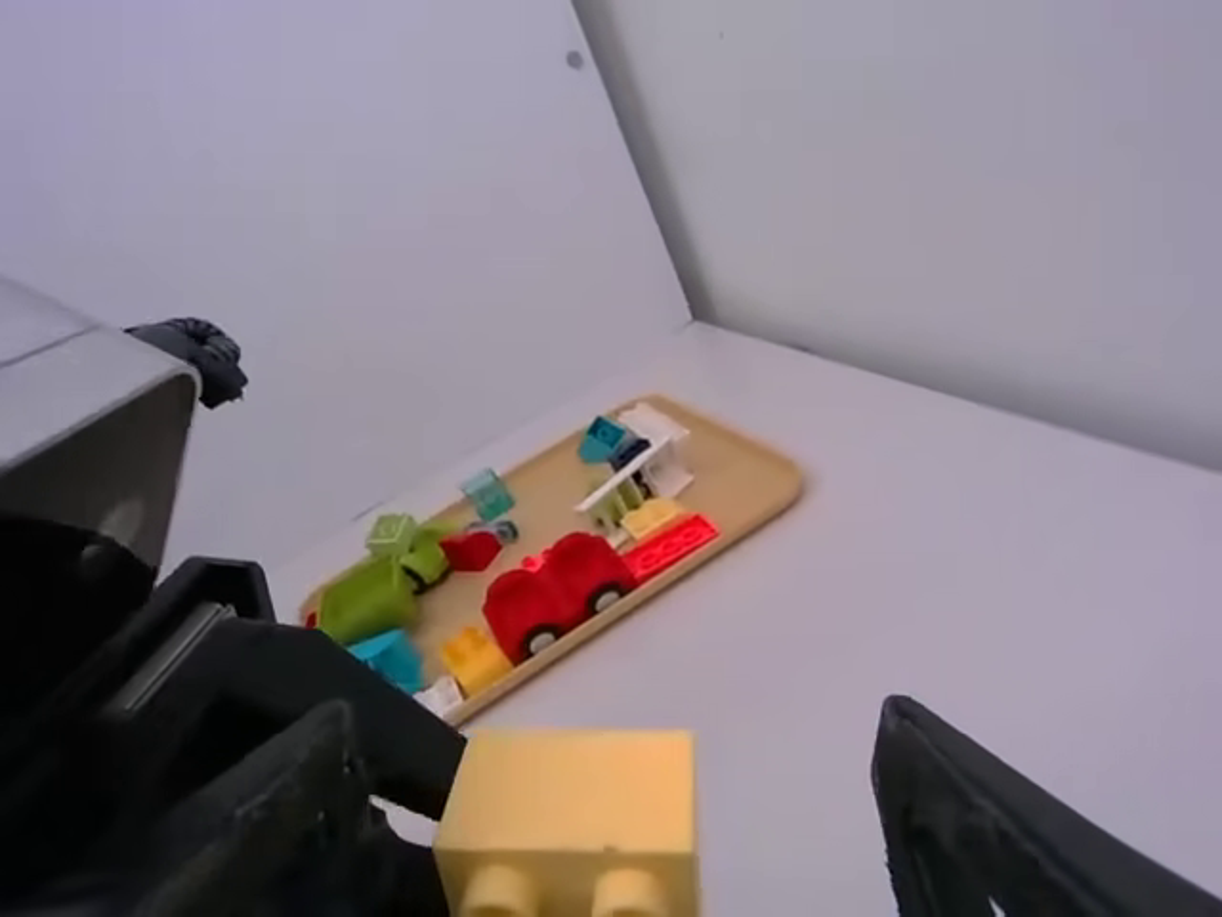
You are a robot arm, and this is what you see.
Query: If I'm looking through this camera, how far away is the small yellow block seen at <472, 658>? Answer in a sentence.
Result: Looking through the camera, the small yellow block seen at <472, 658> is about 475 mm away.
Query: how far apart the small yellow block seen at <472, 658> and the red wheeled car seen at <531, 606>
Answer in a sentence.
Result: The estimated distance from the red wheeled car seen at <531, 606> to the small yellow block seen at <472, 658> is 49 mm.
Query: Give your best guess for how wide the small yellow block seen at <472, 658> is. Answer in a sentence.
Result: To fit around the small yellow block seen at <472, 658>, the fingers should spread 33 mm.
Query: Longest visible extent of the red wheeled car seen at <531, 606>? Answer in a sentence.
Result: The actual length of the red wheeled car seen at <531, 606> is close to 93 mm.
